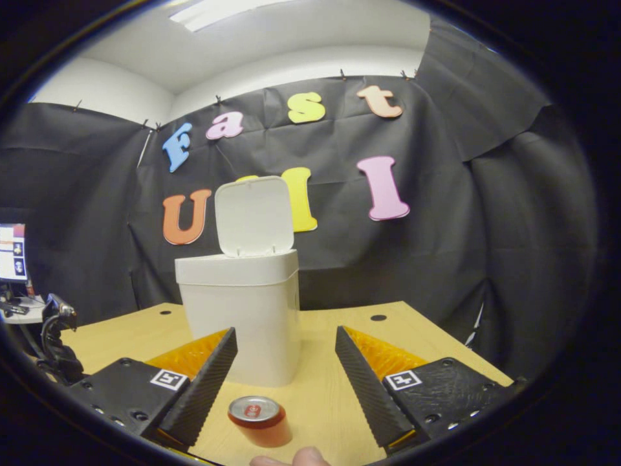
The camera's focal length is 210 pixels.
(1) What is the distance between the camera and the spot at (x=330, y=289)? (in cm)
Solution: 77.0 centimeters
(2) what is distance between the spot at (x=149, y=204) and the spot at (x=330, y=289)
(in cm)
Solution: 112.2 centimeters
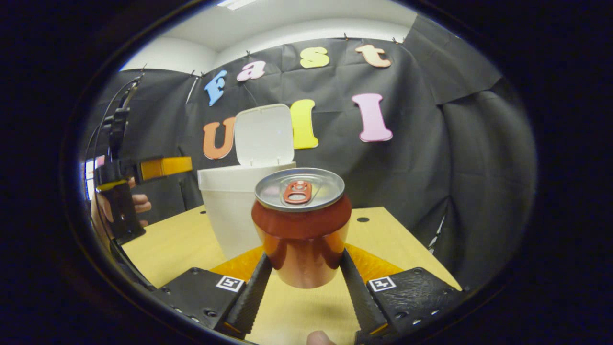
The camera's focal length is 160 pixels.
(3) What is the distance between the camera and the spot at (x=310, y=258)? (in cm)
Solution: 8.6 centimeters
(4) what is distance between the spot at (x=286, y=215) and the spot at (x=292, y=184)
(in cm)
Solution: 2.7 centimeters
